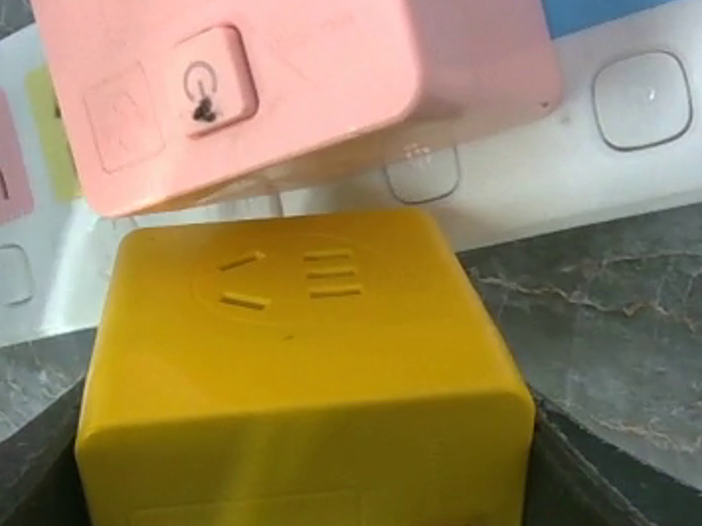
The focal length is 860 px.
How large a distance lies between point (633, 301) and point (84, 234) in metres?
0.131

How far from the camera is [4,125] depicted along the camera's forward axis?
222 millimetres

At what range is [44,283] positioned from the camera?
0.224 metres

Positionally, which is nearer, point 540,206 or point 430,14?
point 430,14

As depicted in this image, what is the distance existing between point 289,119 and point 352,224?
1.36 inches

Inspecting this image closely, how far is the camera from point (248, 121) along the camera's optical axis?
0.122m

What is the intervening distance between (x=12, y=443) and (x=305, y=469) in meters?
0.038

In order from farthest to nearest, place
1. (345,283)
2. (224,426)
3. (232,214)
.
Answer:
(232,214)
(345,283)
(224,426)

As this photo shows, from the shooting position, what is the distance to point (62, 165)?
21.4 centimetres

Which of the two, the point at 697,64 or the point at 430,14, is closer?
the point at 430,14

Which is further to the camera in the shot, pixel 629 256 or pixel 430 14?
pixel 629 256

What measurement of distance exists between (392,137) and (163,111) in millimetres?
35

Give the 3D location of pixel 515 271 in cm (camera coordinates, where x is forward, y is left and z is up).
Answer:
(19.2, -3.6, -0.2)

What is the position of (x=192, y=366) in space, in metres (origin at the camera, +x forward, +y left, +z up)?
(0.111, 0.021, -0.014)

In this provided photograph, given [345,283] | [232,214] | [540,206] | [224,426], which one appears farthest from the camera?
[232,214]

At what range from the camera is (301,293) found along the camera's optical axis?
0.129m

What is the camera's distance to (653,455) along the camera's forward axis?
0.601 feet

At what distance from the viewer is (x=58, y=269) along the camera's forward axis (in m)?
0.220

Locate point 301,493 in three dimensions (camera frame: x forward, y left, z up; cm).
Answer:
(10.8, 0.6, -2.9)

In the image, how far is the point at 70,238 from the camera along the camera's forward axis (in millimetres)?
216

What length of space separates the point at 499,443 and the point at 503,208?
0.215 feet

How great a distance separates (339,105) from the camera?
115 millimetres

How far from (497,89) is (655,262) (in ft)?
0.219
